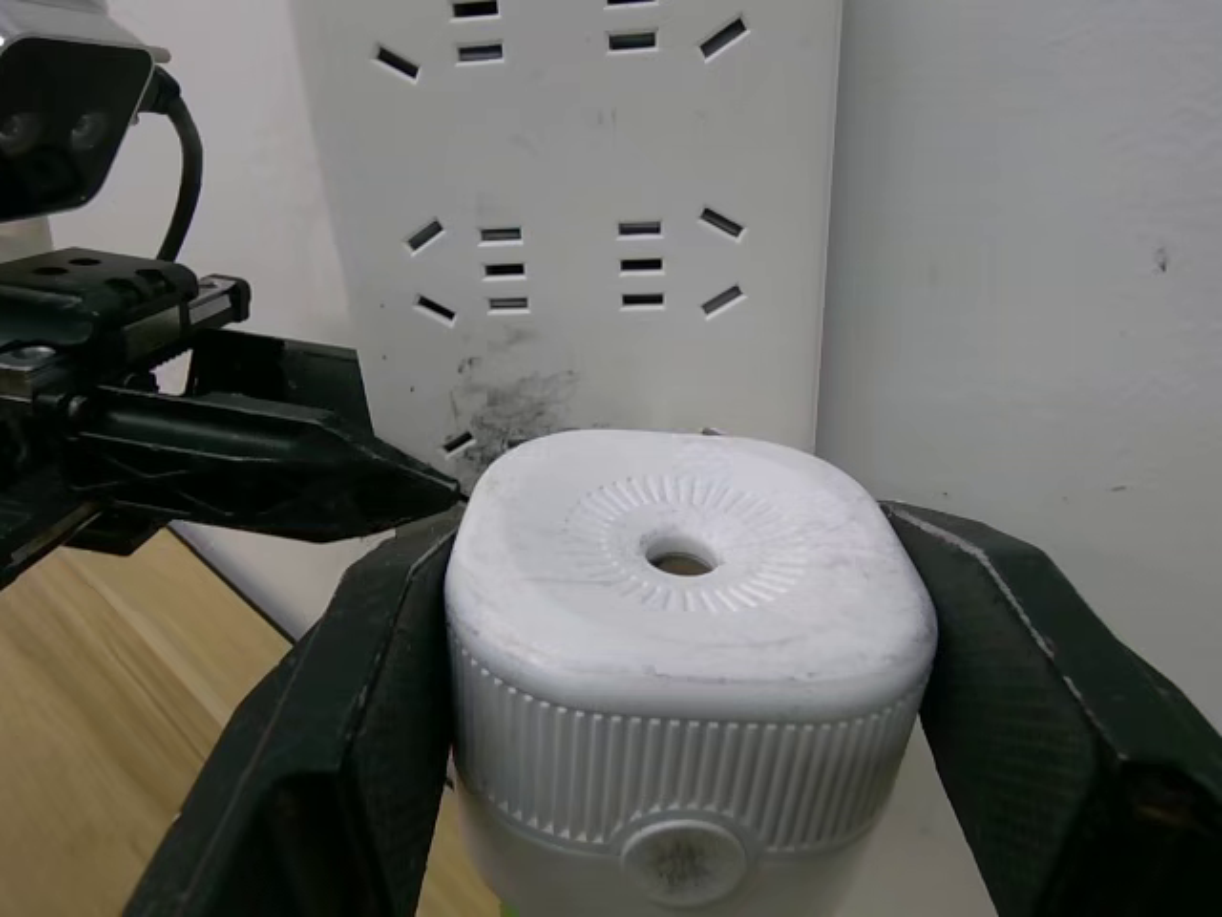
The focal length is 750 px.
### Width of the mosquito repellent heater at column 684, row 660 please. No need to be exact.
50mm.

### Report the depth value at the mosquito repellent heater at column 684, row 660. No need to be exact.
69mm.

